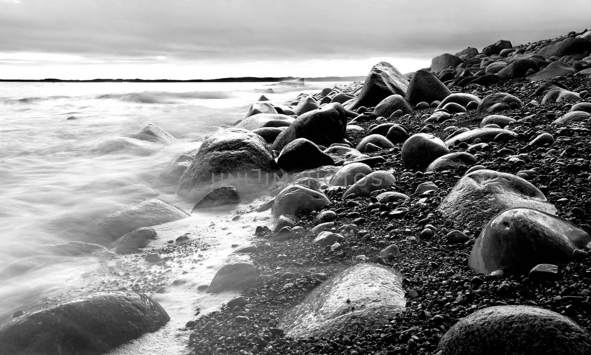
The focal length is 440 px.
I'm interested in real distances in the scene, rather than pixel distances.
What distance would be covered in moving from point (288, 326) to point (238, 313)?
1.00ft

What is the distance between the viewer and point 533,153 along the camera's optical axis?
3.60 metres

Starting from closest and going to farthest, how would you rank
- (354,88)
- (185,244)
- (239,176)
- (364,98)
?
1. (185,244)
2. (239,176)
3. (364,98)
4. (354,88)

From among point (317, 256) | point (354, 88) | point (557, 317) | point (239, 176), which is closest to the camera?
point (557, 317)

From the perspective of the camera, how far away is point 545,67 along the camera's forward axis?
8.02 m

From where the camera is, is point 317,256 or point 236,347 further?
point 317,256

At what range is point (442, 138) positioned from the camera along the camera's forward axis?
4859 millimetres

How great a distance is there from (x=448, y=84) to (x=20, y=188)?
303 inches

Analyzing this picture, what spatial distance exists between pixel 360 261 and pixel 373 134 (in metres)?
3.04

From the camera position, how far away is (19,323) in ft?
6.90

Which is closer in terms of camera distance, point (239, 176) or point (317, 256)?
point (317, 256)

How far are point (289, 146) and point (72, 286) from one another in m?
2.56

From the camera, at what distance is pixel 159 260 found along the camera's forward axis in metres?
3.06

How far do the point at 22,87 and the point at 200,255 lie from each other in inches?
980

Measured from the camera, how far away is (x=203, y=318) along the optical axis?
90.5 inches

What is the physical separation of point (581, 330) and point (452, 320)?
0.47 meters

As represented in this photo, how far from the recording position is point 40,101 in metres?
16.4

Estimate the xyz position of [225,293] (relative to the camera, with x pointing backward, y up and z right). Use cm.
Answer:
(-253, -66, -40)

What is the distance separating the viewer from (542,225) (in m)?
2.16

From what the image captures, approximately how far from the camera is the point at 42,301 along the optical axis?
8.73 ft

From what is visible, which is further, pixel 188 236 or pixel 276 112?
pixel 276 112

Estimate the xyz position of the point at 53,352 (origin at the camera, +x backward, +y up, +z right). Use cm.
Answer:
(-203, -80, -112)

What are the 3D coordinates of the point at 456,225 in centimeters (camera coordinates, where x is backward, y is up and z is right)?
(-271, -29, 99)
